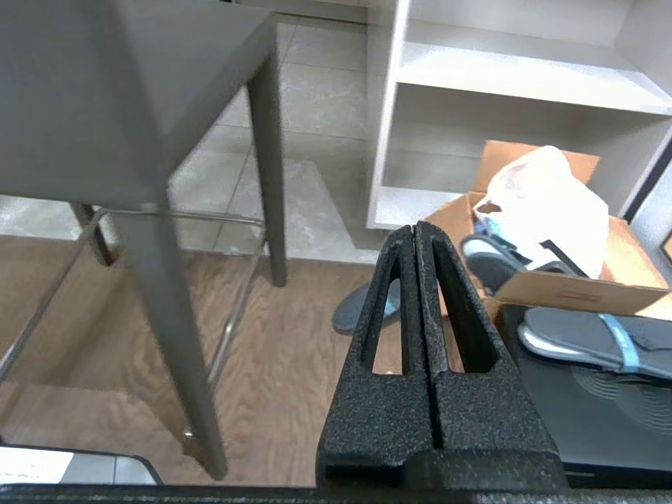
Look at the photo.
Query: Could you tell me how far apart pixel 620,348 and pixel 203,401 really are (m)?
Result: roughly 0.566 m
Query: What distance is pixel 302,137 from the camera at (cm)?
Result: roughly 153.3 cm
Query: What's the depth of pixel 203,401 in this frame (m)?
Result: roughly 0.570 m
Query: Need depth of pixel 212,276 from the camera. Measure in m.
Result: roughly 1.053 m
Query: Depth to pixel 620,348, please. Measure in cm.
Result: roughly 59.8 cm
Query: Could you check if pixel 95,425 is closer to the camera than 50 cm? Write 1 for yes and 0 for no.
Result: 0
